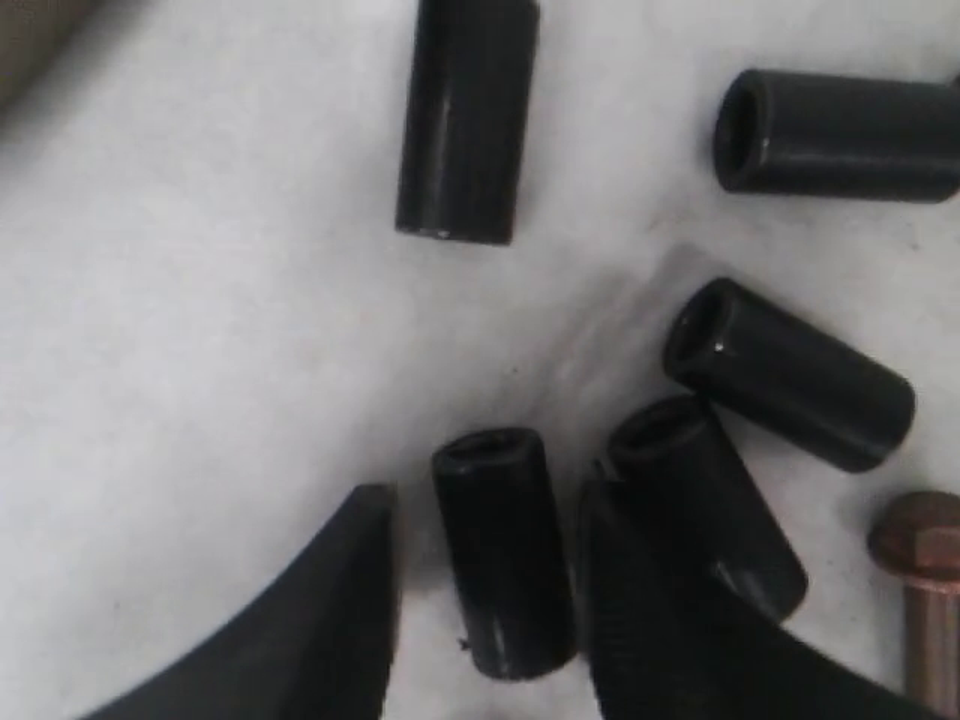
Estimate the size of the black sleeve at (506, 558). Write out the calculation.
True size ≈ 3.8 cm
Opposite edges: (483, 431), (528, 679)
Apparent size = √((528 − 483)² + (679 − 431)²) = 252 px
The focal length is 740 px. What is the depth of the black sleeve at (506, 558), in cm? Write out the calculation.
Distance from the camera = focal length × true size / apparent size = 740 × 3.8 / 252 = 11.2 cm
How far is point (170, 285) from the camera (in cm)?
11.8
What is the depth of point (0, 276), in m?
0.115
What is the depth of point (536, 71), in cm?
12.1
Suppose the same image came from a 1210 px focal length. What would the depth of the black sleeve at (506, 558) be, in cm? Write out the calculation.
Distance from the camera = focal length × true size / apparent size = 1210 × 3.8 / 252 = 18.2 cm
